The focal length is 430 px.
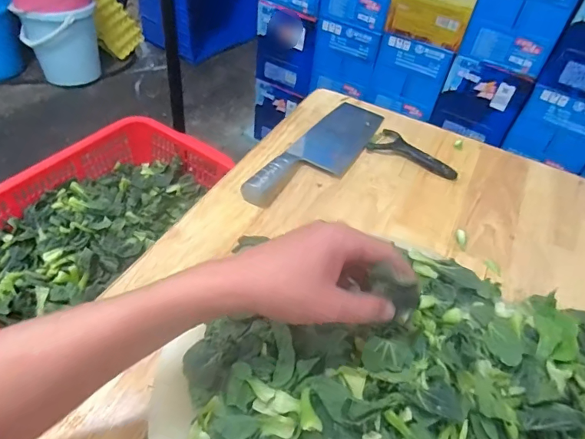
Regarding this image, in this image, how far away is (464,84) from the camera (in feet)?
4.238

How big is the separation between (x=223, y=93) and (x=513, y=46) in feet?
4.492

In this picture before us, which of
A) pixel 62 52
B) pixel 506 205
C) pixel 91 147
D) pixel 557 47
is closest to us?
pixel 506 205

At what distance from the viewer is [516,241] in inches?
22.91

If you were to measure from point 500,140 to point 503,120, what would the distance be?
6.4 centimetres

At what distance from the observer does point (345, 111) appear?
755mm

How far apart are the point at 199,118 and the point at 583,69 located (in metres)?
1.488

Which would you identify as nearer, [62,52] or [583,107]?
[583,107]

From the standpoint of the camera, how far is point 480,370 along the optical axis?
0.384m

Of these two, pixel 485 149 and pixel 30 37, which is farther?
pixel 30 37

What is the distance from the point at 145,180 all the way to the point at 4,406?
0.695 m

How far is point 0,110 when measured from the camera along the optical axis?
1.843 meters

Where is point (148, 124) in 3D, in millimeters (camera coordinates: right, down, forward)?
(-311, -205, 930)

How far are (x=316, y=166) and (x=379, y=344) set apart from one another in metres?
0.344

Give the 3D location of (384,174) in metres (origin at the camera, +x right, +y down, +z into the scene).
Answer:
(0.139, -0.068, 0.652)

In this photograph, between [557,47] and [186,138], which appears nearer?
[186,138]

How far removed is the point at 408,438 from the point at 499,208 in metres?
0.416

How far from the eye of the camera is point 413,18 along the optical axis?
4.081 feet

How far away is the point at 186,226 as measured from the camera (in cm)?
53.8

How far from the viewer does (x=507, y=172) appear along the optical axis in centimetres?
68.2

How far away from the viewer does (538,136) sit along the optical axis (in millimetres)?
1272

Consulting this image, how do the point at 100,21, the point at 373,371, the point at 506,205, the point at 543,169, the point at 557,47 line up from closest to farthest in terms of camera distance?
the point at 373,371 → the point at 506,205 → the point at 543,169 → the point at 557,47 → the point at 100,21

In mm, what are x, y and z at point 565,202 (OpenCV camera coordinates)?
(410, -26, 645)
